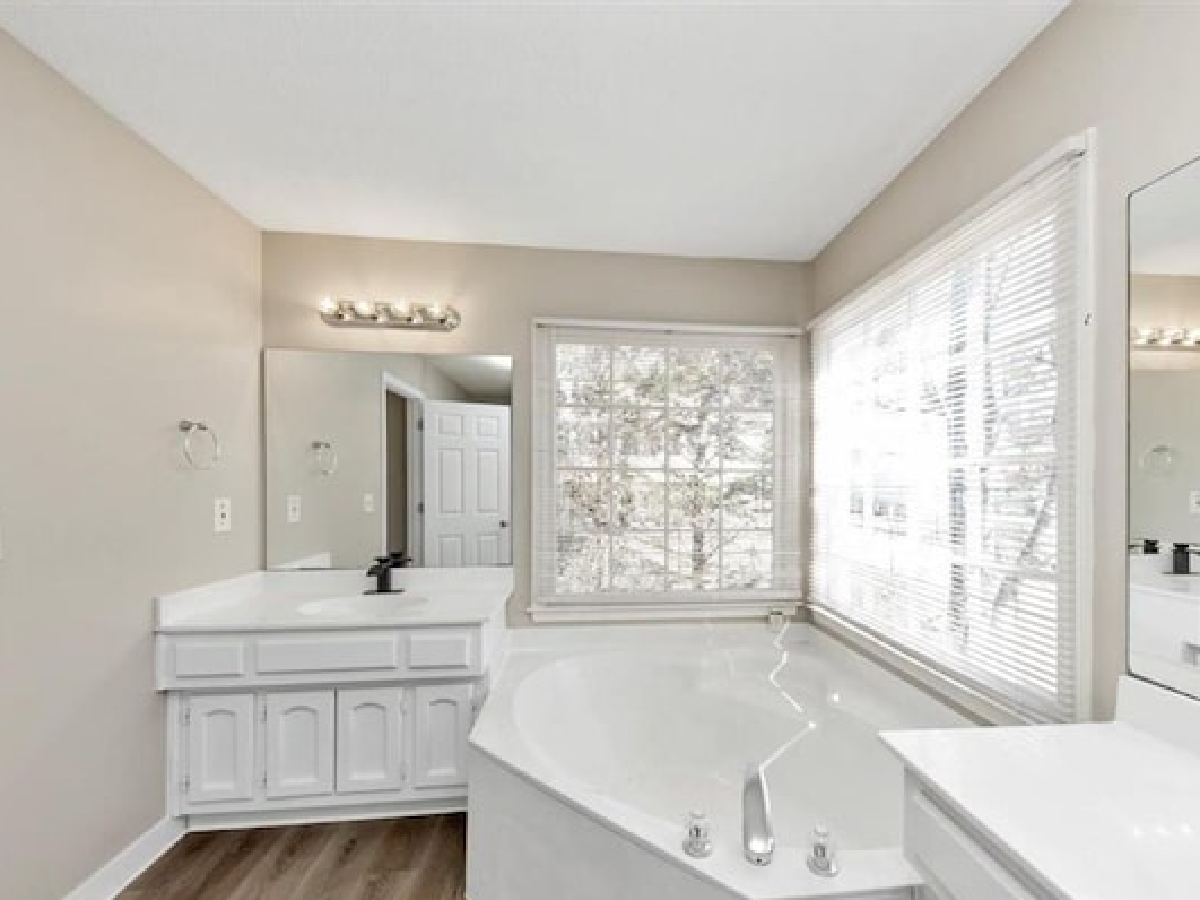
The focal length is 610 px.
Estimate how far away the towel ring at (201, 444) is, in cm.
232.2
